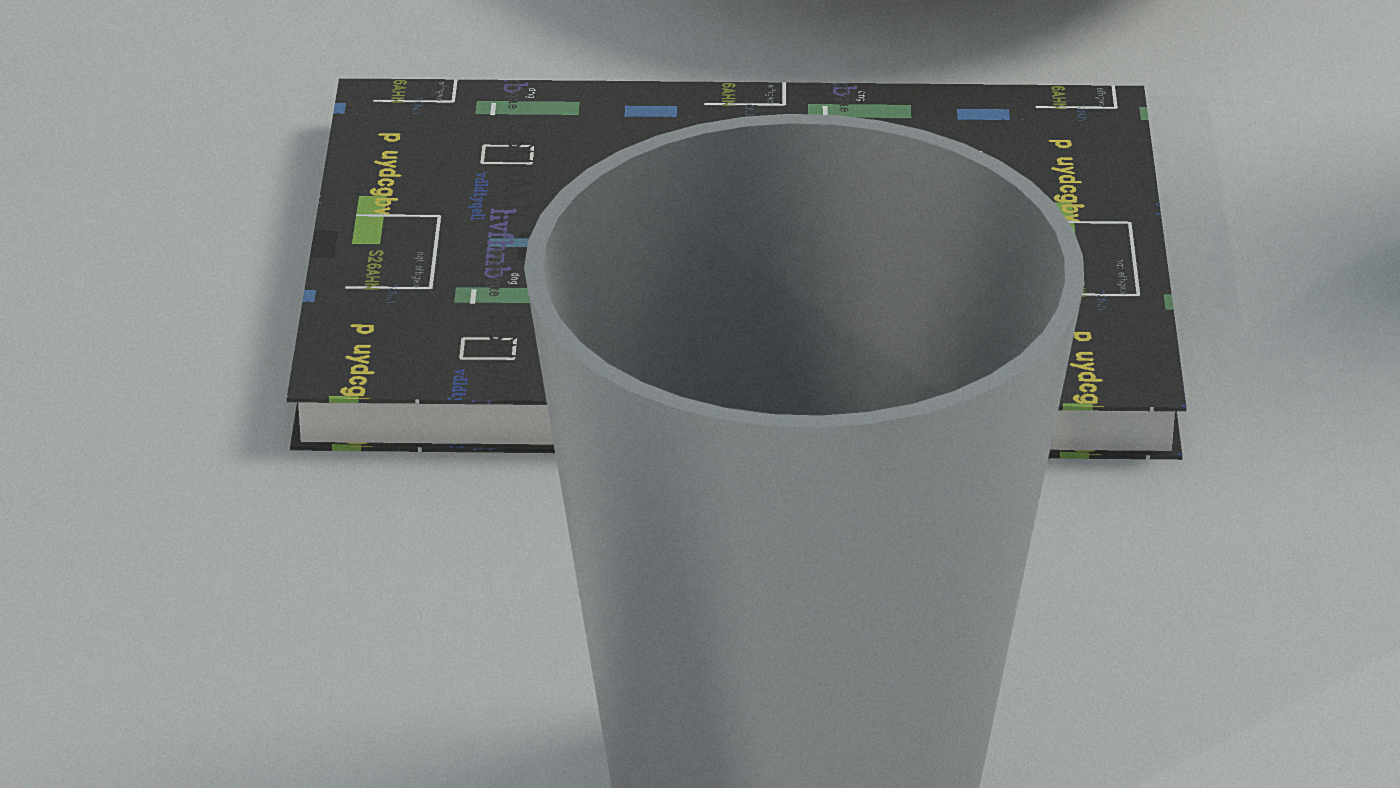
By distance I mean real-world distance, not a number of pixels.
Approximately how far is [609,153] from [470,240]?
4.3cm

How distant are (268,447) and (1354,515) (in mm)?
209

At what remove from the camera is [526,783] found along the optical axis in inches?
29.08

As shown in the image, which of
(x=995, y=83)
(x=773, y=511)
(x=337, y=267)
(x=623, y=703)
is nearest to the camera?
(x=773, y=511)

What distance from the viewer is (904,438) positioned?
63.5 centimetres

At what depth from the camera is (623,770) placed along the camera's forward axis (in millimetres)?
706

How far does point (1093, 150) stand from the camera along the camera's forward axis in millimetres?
883

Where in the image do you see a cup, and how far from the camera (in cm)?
(801, 528), 64.5 cm

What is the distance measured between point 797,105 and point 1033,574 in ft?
0.497

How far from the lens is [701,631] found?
2.181 feet

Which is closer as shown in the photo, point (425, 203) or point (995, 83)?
point (425, 203)

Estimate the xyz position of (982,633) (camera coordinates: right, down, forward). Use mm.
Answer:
(46, 39, 679)

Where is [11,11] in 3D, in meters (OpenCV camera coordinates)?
(-0.156, -0.086, 0.953)

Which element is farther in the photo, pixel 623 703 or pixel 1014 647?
pixel 1014 647

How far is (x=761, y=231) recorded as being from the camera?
0.709m

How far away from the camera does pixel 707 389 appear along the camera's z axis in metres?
0.720

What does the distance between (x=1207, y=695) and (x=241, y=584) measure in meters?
0.179

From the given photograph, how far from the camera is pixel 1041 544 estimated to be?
79.4 cm
